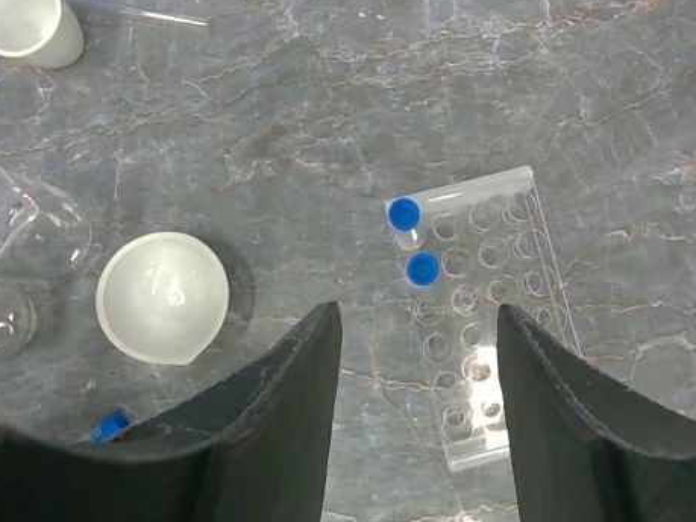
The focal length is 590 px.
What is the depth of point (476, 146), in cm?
33.0
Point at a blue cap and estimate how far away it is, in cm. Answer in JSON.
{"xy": [423, 264], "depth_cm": 23.8}
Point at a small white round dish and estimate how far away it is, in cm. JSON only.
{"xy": [161, 293], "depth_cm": 30.2}
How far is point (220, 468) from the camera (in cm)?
6.0
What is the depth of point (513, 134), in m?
0.332
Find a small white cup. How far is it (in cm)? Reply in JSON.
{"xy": [23, 20], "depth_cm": 30.9}
